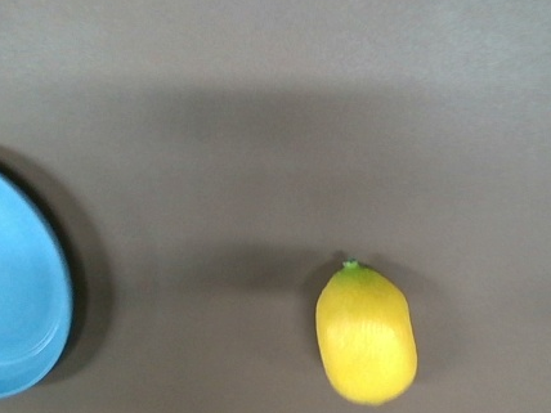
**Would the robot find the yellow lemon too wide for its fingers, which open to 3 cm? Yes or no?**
yes

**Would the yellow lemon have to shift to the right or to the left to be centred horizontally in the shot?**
left

